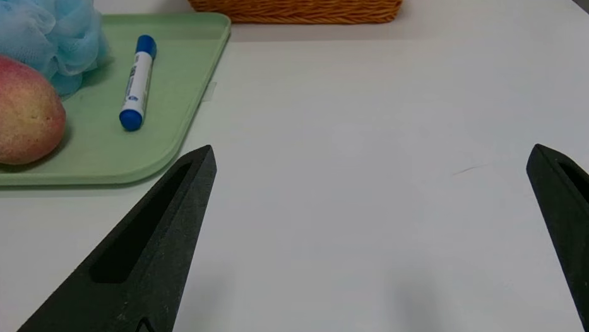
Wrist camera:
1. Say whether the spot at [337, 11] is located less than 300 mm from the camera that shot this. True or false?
False
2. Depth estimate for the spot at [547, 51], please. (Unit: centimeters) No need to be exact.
38 cm or so.
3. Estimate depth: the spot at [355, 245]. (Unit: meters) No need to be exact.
Close to 0.23 m.
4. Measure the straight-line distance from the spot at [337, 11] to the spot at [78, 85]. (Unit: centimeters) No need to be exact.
Around 26 cm.
